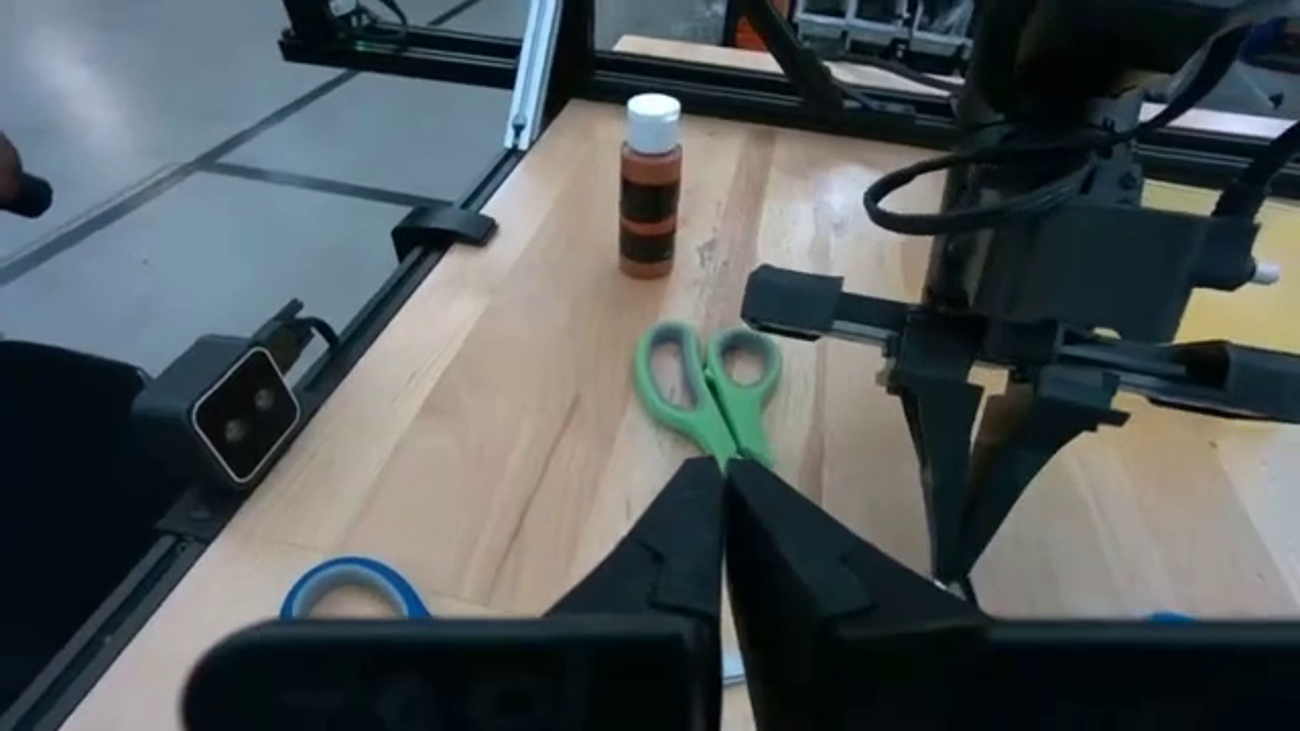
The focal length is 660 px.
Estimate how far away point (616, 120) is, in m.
0.544
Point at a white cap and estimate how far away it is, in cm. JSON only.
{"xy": [653, 108], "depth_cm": 32.8}
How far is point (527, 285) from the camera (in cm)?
37.6
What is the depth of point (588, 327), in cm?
35.1
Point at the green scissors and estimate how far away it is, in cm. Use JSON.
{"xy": [720, 419], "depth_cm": 29.8}
